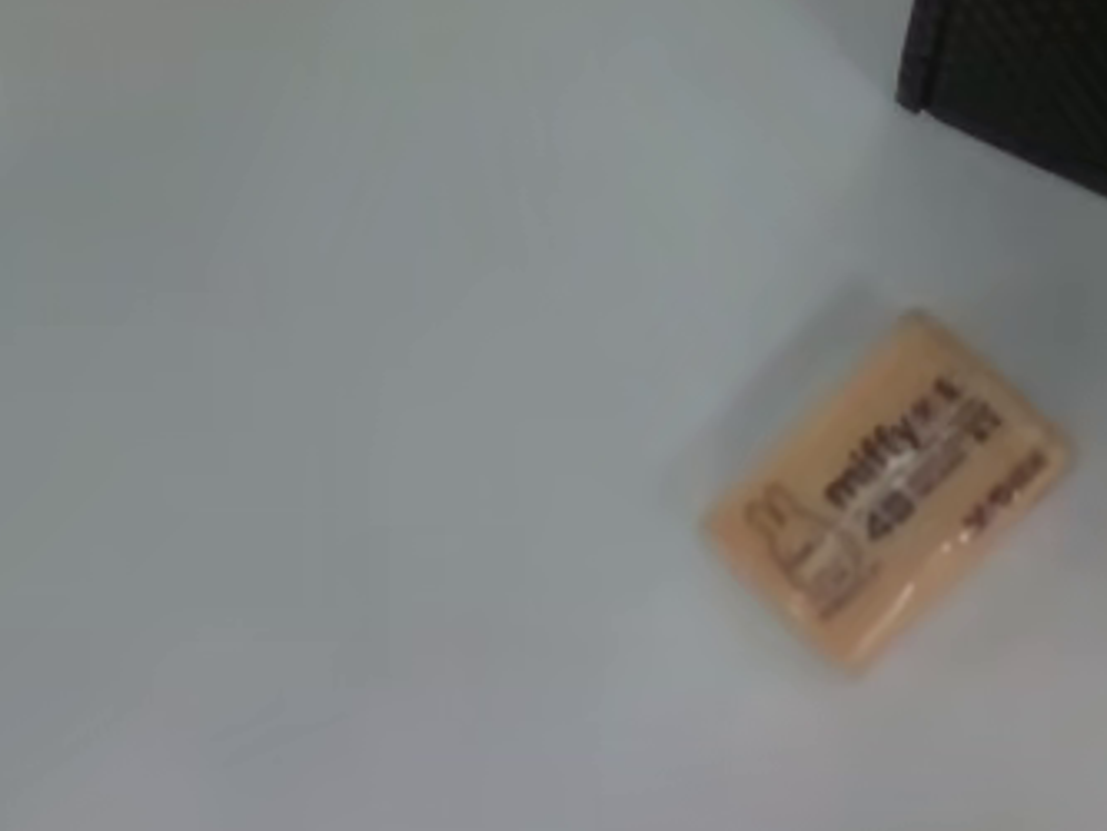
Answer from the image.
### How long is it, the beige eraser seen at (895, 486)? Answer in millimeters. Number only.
32

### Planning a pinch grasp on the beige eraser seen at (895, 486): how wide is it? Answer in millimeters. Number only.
22

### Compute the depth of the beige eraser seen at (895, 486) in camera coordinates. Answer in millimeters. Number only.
203

